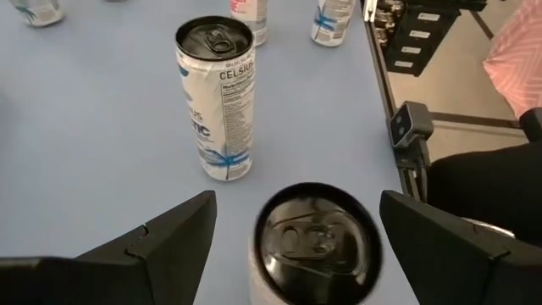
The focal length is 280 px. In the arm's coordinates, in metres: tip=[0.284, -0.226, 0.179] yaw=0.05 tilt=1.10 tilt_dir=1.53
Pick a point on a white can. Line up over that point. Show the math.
White can: pixel (328, 25)
Going straight down, the gripper lands at: (290, 222)
Offset right in the image ~ 0.093 m
Offset up in the image ~ 0.404 m
Image right, in the arm's axes = (cos(yaw), sin(yaw)) = (cos(0.05), sin(0.05)) = (0.999, 0.050)
Image up, in the arm's axes = (-sin(yaw), cos(yaw)) = (-0.050, 0.999)
Move = offset right * image right + offset up * image up = 0.093 * (0.999, 0.050) + 0.404 * (-0.050, 0.999) = (0.073, 0.408) m
New position = tip + move = (0.284, -0.226) + (0.073, 0.408) = (0.357, 0.182) m
Distance to move = sqrt(0.073**2 + 0.408**2) = 0.414 m
Already lined up (within 0.02 m)? 0.414 >= 0.02, so no
